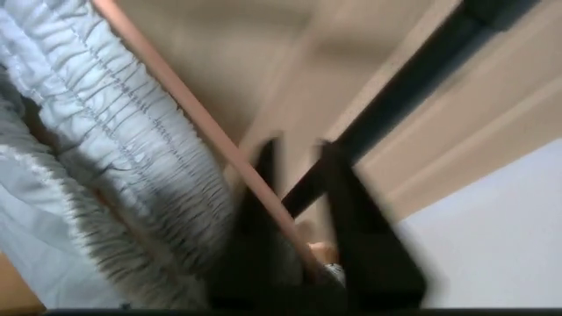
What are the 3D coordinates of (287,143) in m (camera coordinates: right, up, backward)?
(0.020, 0.032, -0.630)

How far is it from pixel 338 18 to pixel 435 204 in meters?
0.771

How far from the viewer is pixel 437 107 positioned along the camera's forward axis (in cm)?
56.4

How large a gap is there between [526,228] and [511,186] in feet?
0.364

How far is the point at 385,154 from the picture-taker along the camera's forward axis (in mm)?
693

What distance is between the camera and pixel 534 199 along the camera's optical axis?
714 millimetres

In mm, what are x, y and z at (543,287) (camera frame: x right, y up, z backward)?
(661, -323, -707)

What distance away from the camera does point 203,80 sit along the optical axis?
43.8 cm

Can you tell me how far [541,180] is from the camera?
0.701m

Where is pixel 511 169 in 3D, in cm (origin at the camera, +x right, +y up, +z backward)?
(62.0, -3.1, -75.1)

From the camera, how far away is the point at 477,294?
829 mm

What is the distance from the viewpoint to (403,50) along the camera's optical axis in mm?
461

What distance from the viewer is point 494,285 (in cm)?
79.2

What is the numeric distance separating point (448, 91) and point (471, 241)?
0.546 metres

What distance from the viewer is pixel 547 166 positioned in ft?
2.265
